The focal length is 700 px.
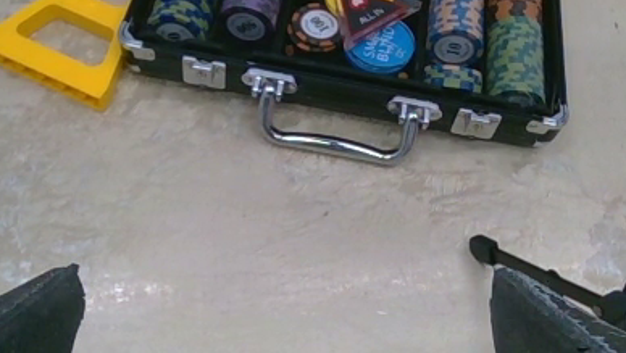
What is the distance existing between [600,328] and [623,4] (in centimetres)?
53.3

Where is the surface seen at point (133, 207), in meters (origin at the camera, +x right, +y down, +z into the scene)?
(-0.110, 0.019, 0.428)

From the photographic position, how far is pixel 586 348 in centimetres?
9.7

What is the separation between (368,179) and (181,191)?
0.121 metres

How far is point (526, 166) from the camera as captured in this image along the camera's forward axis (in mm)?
474

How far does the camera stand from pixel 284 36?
48.8 centimetres

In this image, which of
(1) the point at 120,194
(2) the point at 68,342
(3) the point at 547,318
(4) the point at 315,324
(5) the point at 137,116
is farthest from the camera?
(5) the point at 137,116

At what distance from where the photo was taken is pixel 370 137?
1.544 feet

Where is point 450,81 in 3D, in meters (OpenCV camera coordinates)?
(0.089, -0.062, 0.447)

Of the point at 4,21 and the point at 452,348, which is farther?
the point at 4,21

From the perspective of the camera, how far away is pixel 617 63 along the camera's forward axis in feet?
1.747

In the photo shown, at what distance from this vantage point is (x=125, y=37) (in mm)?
447

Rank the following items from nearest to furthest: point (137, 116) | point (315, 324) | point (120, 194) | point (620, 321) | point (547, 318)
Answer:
point (547, 318) → point (620, 321) → point (315, 324) → point (120, 194) → point (137, 116)

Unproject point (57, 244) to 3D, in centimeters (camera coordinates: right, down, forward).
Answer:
(-15.1, 4.0, 41.1)

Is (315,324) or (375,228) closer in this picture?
(315,324)

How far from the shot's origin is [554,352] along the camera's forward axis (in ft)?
0.353

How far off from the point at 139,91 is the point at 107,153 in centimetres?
5.3

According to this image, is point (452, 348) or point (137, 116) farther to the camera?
point (137, 116)

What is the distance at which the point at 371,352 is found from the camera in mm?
398

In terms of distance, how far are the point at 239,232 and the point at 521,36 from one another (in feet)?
0.763

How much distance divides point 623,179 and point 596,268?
7.6cm

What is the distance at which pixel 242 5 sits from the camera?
461 mm

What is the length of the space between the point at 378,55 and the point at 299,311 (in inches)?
7.52
